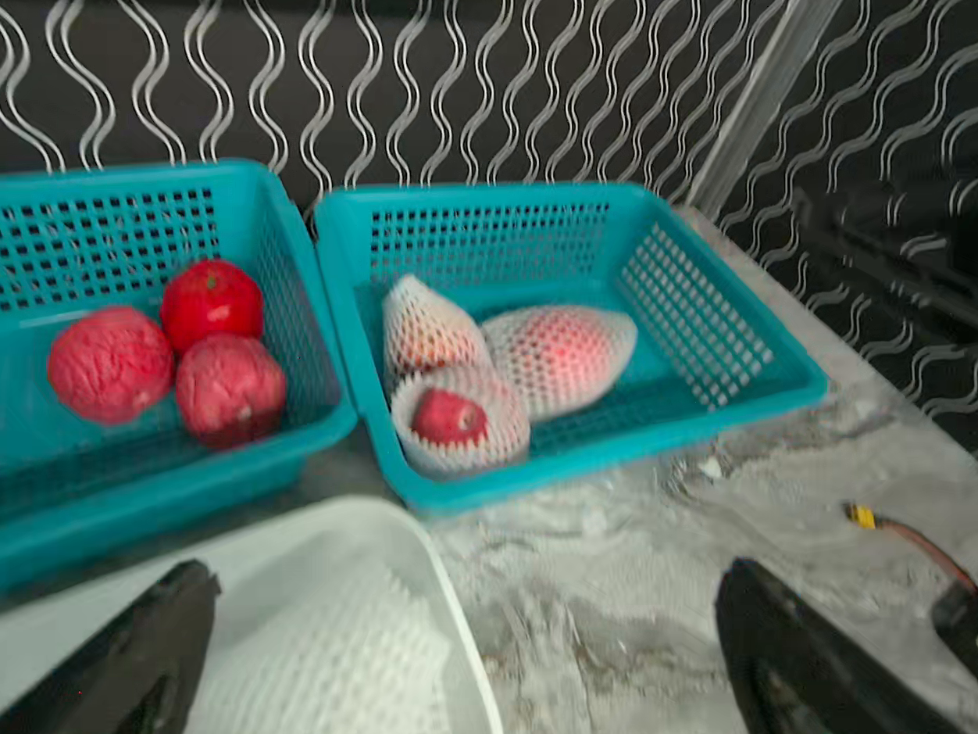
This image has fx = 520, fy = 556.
Operator: The white tub at x=300, y=553 closer than 10 centimeters to the fingertips?
Robot: no
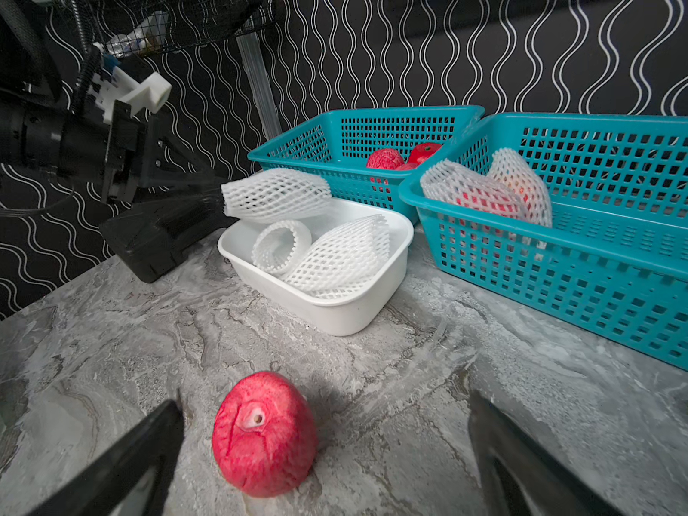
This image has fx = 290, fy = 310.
Operator: The bare red apple closer than 6 centimeters to the fingertips?
Robot: no
